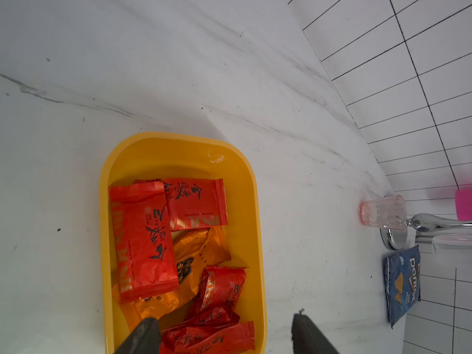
The in-plane displacement between the gripper axis and the red tea bag at [233, 340] amounts to 2.4 centimetres right and 14.3 centimetres down.
I need to move sideways to line up with the red sachet at [147, 271], and the move is 5.9 centimetres left.
The lateral shift required before the jaws line up with the chip bag at [200, 248] is 1.2 centimetres left.
Along the gripper's pointing direction, the chip bag at [200, 248] lies ahead of the fingertips by 14.1 centimetres.
